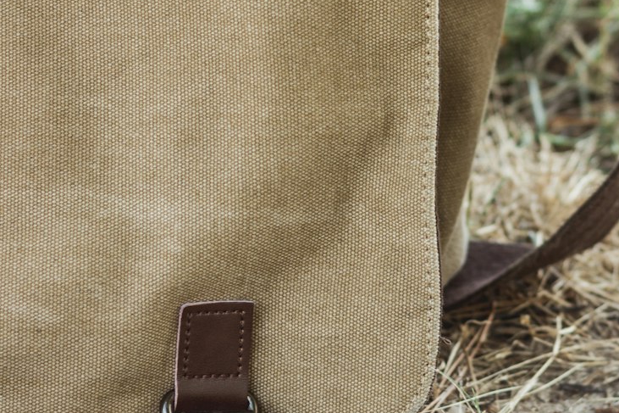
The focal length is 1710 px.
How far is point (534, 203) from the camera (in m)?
0.74
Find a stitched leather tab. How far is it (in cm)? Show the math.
Position in the image: (212, 357)
Opposite edges: (205, 411), (220, 301)
Size in pixels = √((220 - 205)² + (411 - 301)²) = 111 px
Real size ≈ 3.8 cm
Distance = focal length · real size / size in pixels = 1710 · 3.8 / 111 = 58.5 cm
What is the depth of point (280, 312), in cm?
58.5
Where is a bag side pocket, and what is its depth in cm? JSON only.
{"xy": [467, 72], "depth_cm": 61.7}
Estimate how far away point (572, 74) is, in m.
0.86
